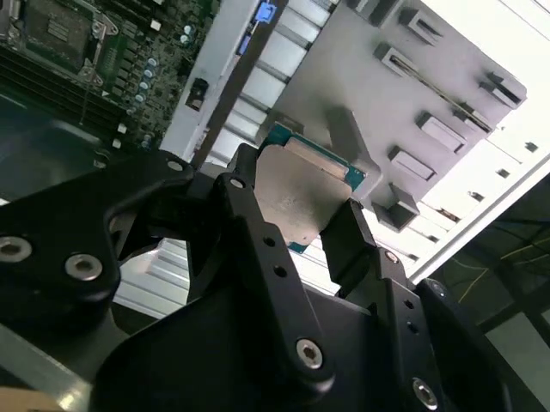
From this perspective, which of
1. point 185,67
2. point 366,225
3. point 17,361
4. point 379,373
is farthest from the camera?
point 185,67

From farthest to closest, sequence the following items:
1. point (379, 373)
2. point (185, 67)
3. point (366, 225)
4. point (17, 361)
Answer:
point (185, 67), point (366, 225), point (379, 373), point (17, 361)

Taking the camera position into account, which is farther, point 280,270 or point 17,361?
point 280,270

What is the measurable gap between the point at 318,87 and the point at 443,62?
12.6 centimetres

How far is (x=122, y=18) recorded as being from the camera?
320 millimetres

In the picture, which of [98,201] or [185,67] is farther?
[185,67]

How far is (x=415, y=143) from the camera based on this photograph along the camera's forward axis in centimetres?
38.7

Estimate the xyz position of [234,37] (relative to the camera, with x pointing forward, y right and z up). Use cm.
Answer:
(18.8, -2.2, 9.3)

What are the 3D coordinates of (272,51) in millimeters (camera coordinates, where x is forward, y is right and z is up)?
(346, -1, 157)

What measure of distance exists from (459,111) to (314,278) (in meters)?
0.298

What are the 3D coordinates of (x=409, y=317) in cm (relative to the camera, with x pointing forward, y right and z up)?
(8.8, 3.5, -2.9)

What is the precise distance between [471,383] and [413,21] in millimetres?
309

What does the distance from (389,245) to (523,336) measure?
1.651m

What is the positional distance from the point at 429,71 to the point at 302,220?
11.11 inches

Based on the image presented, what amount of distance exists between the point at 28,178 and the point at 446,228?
1.577 feet

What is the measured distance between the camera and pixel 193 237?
0.351 feet

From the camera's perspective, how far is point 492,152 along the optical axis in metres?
0.397

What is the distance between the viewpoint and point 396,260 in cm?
11.9

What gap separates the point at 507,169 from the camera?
0.408m

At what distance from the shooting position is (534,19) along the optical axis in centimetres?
32.1

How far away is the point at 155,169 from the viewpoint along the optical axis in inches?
3.83

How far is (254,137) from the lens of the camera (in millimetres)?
400

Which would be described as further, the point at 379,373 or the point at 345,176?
the point at 345,176
